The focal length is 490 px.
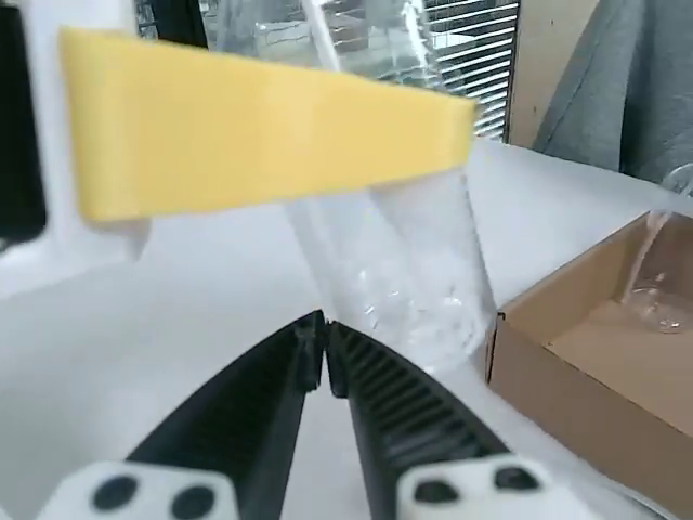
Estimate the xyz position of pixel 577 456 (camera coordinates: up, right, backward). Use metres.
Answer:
(-0.096, 0.108, -0.241)

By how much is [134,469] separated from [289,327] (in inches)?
2.07

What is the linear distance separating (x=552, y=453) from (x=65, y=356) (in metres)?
0.289

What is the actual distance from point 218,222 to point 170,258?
6.1cm

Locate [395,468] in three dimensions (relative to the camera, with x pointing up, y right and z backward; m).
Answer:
(-0.035, 0.006, -0.082)

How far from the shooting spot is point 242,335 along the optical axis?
319 millimetres

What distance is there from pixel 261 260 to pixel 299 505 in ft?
0.672

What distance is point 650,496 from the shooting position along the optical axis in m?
0.220

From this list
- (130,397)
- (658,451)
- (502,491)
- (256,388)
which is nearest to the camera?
(502,491)

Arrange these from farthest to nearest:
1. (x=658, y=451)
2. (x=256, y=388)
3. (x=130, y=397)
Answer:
(x=130, y=397) → (x=658, y=451) → (x=256, y=388)

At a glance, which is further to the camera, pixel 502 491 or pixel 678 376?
pixel 678 376

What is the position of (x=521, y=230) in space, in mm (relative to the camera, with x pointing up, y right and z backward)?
(25, 136, -405)

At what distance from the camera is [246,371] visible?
0.105 metres

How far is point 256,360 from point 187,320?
0.801 ft

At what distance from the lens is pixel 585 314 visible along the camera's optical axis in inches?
12.16

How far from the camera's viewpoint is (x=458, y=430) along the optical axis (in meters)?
0.090

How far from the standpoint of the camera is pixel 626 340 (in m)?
0.292

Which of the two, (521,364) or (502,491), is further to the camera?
(521,364)

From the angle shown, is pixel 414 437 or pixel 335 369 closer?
pixel 414 437

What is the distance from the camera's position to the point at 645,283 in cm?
31.1

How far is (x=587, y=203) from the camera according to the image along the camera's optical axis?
438 millimetres

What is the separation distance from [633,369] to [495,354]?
0.265 ft

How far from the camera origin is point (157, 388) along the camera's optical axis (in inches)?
11.23
